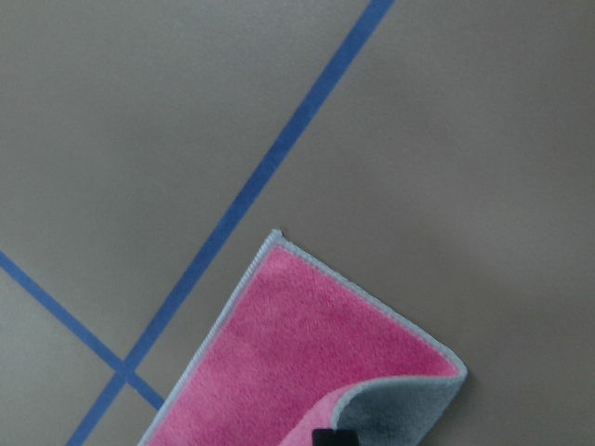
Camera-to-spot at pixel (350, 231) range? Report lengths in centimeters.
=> approx. 23.7 centimetres
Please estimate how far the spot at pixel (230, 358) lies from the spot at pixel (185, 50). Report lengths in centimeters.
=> approx. 18.5 centimetres
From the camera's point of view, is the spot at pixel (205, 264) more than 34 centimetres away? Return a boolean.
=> false
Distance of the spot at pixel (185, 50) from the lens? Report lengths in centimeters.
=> approx. 24.7 centimetres
